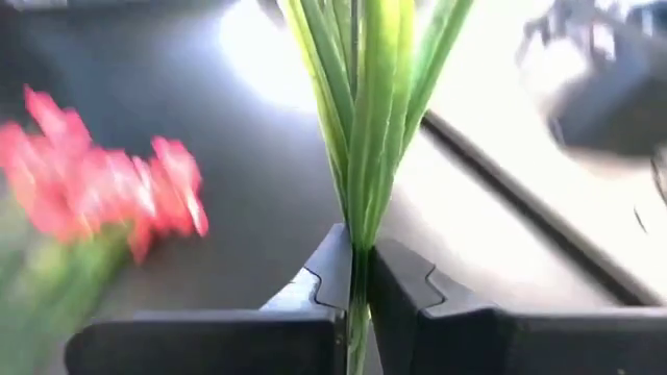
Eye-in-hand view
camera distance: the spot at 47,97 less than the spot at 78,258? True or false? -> False
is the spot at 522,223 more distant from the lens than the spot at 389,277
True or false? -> True
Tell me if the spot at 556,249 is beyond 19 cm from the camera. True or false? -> True
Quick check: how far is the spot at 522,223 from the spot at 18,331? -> 43.2 cm
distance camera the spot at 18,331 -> 20.1 cm
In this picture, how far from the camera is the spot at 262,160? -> 32.3 cm
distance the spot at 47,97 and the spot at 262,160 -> 20.1 cm
